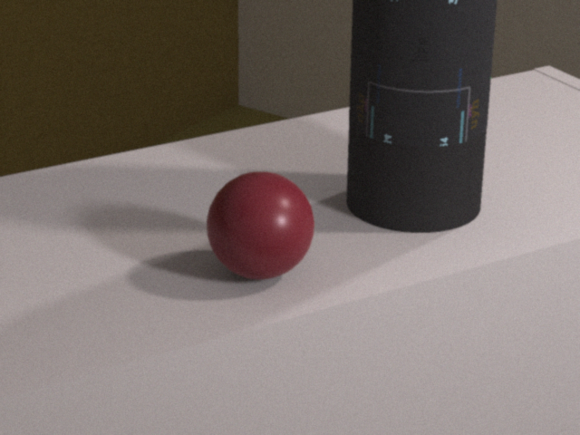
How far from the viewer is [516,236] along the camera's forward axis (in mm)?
598

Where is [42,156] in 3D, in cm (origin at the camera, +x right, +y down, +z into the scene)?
(-66.6, -16.4, 375.8)

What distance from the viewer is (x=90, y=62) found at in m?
3.818

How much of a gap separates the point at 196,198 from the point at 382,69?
0.362 feet

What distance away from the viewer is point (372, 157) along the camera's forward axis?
0.593 metres

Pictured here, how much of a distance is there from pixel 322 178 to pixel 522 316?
0.382 feet

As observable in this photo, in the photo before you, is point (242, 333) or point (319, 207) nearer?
point (242, 333)

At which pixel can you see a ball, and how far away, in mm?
(260,225), 533 mm

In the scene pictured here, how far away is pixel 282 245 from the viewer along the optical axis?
537mm

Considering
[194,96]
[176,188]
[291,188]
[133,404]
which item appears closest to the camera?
[133,404]

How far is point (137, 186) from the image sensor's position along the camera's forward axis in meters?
0.640

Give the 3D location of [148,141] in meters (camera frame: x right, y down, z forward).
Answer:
(-0.418, -0.223, 4.118)

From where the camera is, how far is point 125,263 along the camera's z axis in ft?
1.871

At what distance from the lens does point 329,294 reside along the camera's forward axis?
54.9cm

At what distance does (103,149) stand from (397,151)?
3.429 metres

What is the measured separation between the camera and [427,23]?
0.559m

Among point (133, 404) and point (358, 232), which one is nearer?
point (133, 404)

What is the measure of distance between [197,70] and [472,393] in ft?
12.069
